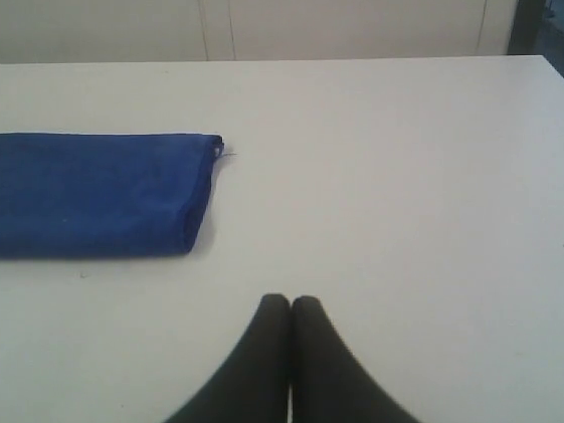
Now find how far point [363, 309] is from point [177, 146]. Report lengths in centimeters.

24.2cm

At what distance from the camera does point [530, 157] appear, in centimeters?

46.0cm

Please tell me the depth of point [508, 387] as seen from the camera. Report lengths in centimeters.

27.8cm

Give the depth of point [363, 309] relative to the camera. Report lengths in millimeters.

328mm

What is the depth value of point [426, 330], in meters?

0.313m

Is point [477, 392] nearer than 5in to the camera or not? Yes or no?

no

